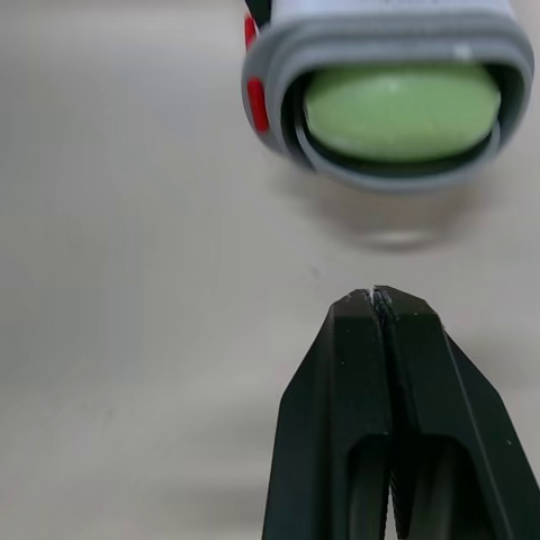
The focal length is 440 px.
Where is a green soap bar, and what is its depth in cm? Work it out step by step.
Location: (381, 113)
Edges: (306, 115), (497, 111)
Span in the image = √((497 - 306)² + (115 - 111)²) = 191 px
Actual span ≈ 4.3 cm
Distance from the camera = focal length × actual span / span in the image = 440 × 4.3 / 191 = 9.9 cm
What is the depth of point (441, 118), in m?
0.095
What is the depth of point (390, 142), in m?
0.097
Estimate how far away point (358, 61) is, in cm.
8.9
